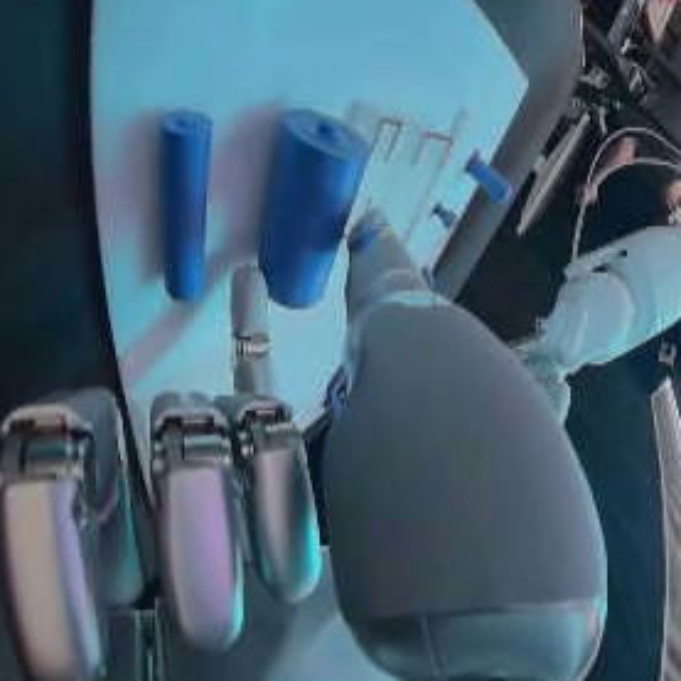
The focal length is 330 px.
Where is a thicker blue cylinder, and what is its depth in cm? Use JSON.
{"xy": [313, 207], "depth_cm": 10.9}
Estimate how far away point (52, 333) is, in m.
0.09
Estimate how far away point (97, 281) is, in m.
0.10
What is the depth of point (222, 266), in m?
0.13
